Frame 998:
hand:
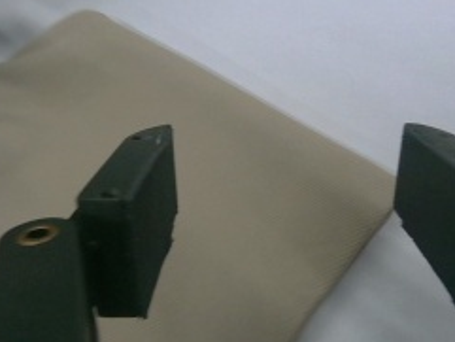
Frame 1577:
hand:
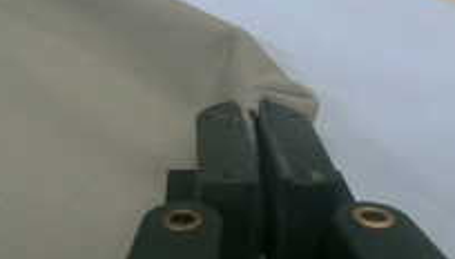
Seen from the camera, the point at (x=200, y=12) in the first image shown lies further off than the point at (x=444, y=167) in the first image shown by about 0.131 m.
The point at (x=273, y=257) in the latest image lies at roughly 0.083 m from the camera.
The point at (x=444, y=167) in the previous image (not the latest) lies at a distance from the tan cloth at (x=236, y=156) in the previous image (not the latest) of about 0.089 m.
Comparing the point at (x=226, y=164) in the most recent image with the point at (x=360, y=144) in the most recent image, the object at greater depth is the point at (x=360, y=144) in the most recent image.
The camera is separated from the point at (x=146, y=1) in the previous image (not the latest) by 0.231 m.
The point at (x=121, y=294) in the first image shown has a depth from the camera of 0.079 m.
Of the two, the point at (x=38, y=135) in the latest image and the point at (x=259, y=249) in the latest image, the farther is the point at (x=38, y=135) in the latest image.
